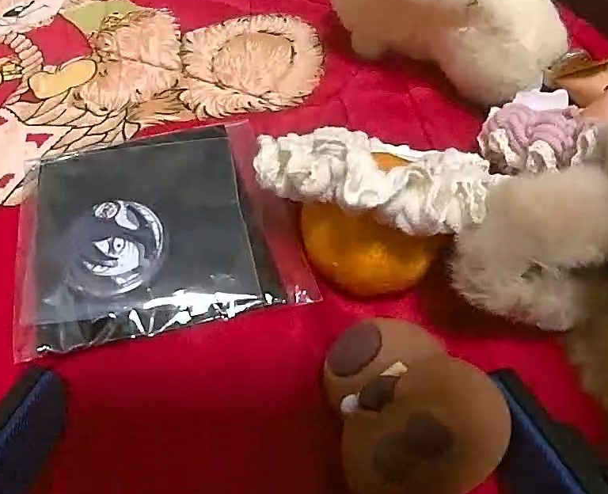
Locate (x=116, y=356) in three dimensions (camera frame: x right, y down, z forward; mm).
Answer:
(-45, 27, 111)

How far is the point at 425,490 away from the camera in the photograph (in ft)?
0.260

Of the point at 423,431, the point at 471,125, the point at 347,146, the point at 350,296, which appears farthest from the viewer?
the point at 471,125

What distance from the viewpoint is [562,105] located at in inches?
6.00

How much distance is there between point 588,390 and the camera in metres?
0.109

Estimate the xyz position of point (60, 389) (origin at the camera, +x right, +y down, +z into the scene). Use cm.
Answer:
(-5.5, 3.3, 9.8)

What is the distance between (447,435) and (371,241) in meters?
0.052

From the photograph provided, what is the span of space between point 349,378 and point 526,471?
0.042 m

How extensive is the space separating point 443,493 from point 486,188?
66 millimetres

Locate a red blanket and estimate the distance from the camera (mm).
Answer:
[191, 477], 95 mm

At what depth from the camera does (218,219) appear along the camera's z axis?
0.132m

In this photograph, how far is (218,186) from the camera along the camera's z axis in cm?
14.1

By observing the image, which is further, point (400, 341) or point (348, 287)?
point (348, 287)

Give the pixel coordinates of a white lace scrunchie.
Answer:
(373, 176)

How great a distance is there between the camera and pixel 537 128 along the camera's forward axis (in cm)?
12.4

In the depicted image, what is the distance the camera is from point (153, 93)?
0.595ft

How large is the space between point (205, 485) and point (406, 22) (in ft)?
0.551

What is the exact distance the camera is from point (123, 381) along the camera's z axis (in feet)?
0.351

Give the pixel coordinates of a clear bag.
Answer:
(151, 240)

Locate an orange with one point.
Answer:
[365,248]

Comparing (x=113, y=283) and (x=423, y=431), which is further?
(x=113, y=283)
